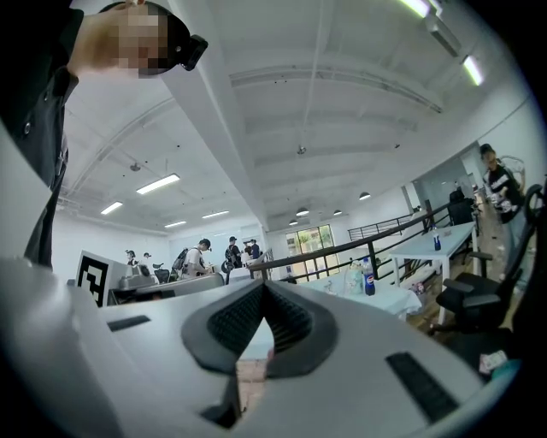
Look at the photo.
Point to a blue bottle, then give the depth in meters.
(368,275), 0.64 m
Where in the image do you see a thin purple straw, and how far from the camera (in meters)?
Not in the image
